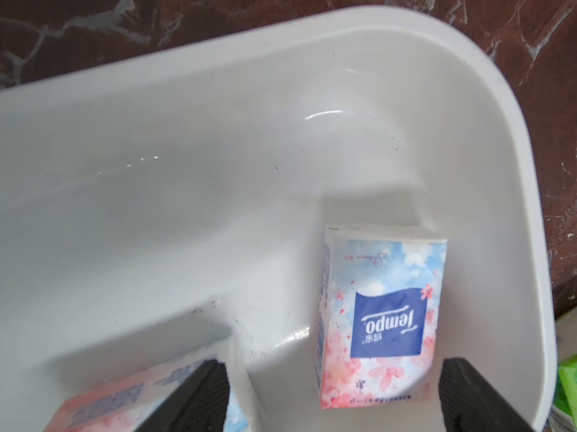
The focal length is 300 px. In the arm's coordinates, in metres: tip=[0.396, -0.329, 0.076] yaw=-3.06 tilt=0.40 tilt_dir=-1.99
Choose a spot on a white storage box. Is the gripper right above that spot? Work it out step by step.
White storage box: pixel (511, 169)
Spot straight below the gripper: (315, 314)
Gap right in the picture ≈ 0.056 m
Gap up in the picture ≈ 0.060 m
Picture right, in the arm's axes = (cos(yaw), sin(yaw)) = (cos(-3.06), sin(-3.06)) = (-0.997, -0.082)
Picture up, in the arm's axes = (-sin(yaw), cos(yaw)) = (0.082, -0.997)
Move = gap right · picture right + gap up · picture up = 0.056 · (-0.997, -0.082) + 0.060 · (0.082, -0.997) = (-0.051, -0.064) m
Target = tip + move = (0.396, -0.329) + (-0.051, -0.064) = (0.345, -0.393) m
Distance to move = √((-0.051)² + (-0.064)²) = 0.082 m
Lined up (within 0.02 m)? 0.082 ≥ 0.02, so no
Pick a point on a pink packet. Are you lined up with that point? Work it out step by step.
Pink packet: pixel (103, 421)
Spot straight below the gripper: (315, 314)
Gap right in the picture ≈ -0.083 m
Gap up in the picture ≈ -0.028 m
Picture right, in the arm's axes = (cos(yaw), sin(yaw)) = (cos(-3.06), sin(-3.06)) = (-0.997, -0.082)
Picture up, in the arm's axes = (-sin(yaw), cos(yaw)) = (0.082, -0.997)
Move = gap right · picture right + gap up · picture up = -0.083 · (-0.997, -0.082) + (-0.028) · (0.082, -0.997) = (0.080, 0.035) m
Target = tip + move = (0.396, -0.329) + (0.080, 0.035) = (0.476, -0.294) m
Distance to move = √(0.080² + 0.035²) = 0.087 m
Lined up (within 0.02 m)? 0.087 ≥ 0.02, so no
